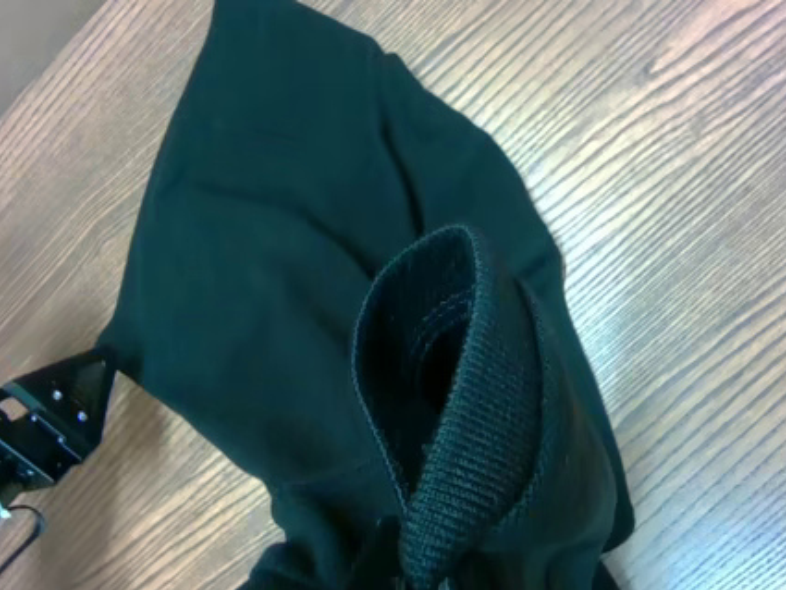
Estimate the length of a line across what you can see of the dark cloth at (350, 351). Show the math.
Real span ≈ 30.9 cm
Opposite edges: (168, 406), (561, 289)
Span in pixels = sqrt((561 - 168)^2 + (406 - 289)^2) = 410 px
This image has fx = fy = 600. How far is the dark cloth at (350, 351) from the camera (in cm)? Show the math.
Depth = focal length * real span / span in pixels = 600 * 30.9 / 410 = 45.2 cm
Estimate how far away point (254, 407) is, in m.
0.450
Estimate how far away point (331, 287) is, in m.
0.448
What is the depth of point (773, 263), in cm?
38.4
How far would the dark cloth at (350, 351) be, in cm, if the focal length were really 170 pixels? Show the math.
Depth = focal length * real span / span in pixels = 170 * 30.9 / 410 = 12.8 cm
